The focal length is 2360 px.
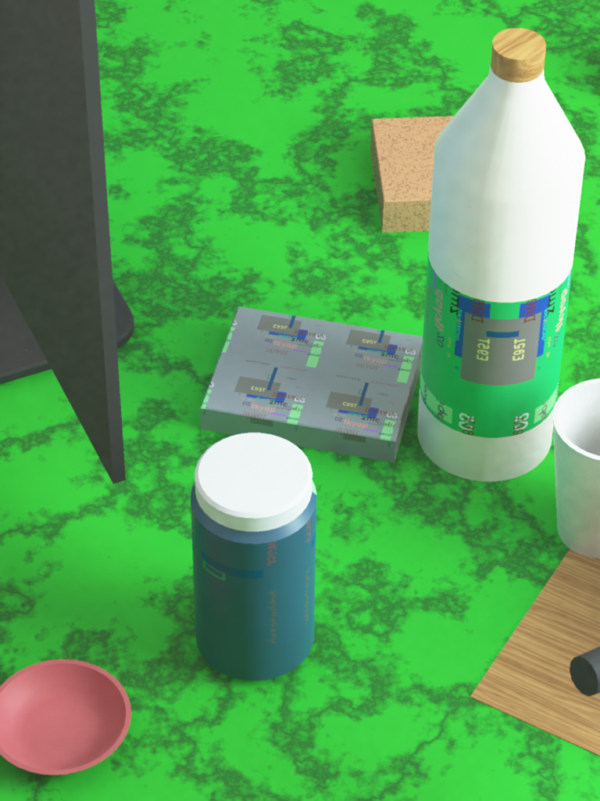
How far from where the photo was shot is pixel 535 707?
138.4cm

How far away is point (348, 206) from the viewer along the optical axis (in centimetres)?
170.7

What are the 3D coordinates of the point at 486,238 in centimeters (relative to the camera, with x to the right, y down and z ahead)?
(10.8, -9.4, 137.2)

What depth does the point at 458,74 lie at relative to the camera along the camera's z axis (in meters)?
1.819

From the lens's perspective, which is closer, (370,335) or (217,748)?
(217,748)

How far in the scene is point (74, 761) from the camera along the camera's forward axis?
1.350 meters

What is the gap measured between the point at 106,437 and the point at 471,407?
23.6cm

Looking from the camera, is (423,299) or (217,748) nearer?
(217,748)

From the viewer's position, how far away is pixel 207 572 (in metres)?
1.340

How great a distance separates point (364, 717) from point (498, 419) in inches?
8.48

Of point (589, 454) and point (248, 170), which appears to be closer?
point (589, 454)

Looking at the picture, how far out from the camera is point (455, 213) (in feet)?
4.507

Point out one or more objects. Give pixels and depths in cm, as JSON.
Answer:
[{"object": "box", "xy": [314, 383], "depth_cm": 154.6}, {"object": "bowl", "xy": [62, 716], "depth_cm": 137.2}]

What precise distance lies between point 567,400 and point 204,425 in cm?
25.0

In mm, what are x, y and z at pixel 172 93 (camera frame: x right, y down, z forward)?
(-97, -234, 1800)

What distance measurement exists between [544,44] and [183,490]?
37.8 centimetres

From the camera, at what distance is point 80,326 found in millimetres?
1368

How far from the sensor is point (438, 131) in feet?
5.647
